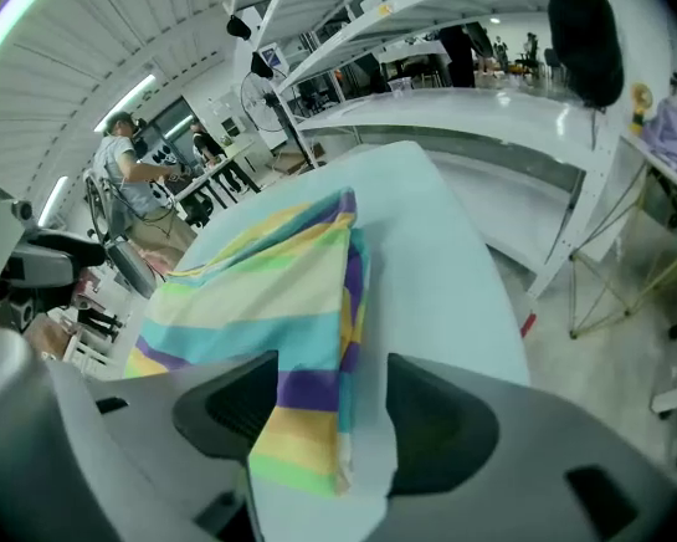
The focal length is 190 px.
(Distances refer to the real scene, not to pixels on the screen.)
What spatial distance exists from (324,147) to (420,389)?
313.3 cm

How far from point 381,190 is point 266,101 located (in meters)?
2.349

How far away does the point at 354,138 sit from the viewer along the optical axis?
1816 mm

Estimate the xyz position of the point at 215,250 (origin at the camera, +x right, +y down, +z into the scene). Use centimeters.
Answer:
(-26.2, -4.2, 35.4)

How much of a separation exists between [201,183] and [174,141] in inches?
160.34

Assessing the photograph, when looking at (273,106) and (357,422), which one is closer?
(357,422)

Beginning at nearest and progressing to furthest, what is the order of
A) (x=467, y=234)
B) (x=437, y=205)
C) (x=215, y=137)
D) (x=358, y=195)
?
1. (x=467, y=234)
2. (x=437, y=205)
3. (x=358, y=195)
4. (x=215, y=137)

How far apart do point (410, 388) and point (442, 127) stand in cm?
76.4

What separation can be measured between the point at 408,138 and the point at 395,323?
1.726m

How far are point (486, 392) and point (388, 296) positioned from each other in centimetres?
11.1

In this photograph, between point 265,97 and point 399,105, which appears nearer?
point 399,105

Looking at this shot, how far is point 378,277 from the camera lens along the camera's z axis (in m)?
0.169

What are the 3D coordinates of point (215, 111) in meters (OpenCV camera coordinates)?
(-2.466, -3.218, 2.623)

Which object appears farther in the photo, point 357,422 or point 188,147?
point 188,147

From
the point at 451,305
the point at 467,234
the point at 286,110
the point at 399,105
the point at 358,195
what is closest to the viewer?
the point at 451,305

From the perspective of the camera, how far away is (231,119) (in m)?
2.877

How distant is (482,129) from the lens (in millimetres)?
397

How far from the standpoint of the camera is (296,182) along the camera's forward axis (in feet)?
1.319

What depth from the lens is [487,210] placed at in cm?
70.9

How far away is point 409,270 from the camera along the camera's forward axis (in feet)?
0.528

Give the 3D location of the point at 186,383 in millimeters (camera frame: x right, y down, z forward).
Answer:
(-48, 37, 45)

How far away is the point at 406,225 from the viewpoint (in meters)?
0.194

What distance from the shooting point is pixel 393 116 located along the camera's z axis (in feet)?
2.093
